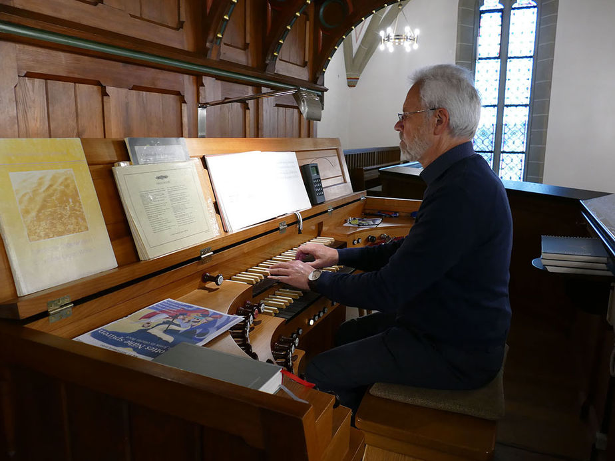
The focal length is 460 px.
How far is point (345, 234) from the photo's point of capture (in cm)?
278

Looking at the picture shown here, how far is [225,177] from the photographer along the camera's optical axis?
202 centimetres

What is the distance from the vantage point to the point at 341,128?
10.7 m

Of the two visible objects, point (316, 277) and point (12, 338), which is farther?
point (316, 277)

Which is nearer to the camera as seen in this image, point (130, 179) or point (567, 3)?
point (130, 179)

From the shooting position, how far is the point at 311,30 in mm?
3938

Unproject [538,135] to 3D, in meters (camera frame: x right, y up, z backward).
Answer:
(4.82, 1.99, -9.64)

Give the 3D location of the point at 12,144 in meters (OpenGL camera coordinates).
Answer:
(-0.80, 0.23, -1.24)

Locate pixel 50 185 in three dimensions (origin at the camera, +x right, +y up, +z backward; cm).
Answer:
(-73, 13, -130)

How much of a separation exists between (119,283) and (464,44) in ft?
33.8

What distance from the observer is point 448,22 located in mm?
9945

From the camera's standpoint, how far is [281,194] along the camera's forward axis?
2428 mm

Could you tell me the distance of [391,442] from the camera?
5.05ft

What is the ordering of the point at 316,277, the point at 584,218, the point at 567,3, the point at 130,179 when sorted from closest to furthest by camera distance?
the point at 130,179, the point at 316,277, the point at 584,218, the point at 567,3

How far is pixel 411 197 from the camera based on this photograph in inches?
166

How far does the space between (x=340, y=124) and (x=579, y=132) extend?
4.90 meters

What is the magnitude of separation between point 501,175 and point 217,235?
9871 mm

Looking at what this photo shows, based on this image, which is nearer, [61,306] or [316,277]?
[61,306]

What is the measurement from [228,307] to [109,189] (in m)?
0.54

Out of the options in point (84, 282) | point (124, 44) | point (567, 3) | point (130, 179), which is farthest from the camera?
point (567, 3)

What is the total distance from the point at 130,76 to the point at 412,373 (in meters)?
1.97

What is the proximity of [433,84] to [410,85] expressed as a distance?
0.55 ft

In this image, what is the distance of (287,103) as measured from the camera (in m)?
3.82
